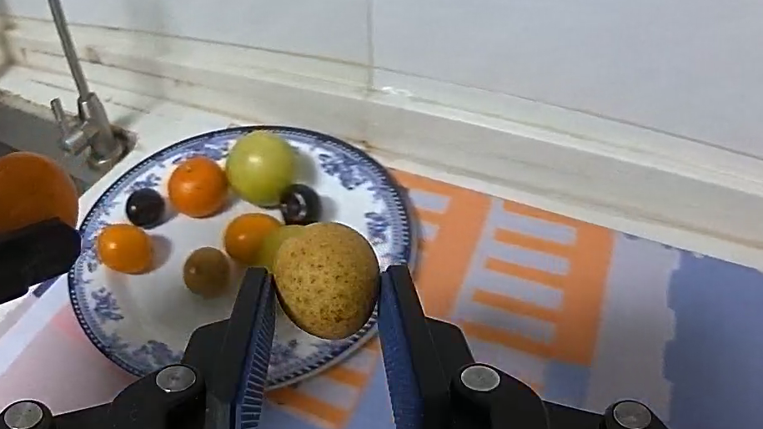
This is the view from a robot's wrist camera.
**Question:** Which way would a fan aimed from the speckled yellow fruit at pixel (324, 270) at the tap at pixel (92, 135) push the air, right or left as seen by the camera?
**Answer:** left

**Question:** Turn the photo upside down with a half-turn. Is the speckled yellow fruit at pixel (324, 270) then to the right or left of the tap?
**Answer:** left

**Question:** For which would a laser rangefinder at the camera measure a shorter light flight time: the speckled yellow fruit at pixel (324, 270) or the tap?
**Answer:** the speckled yellow fruit

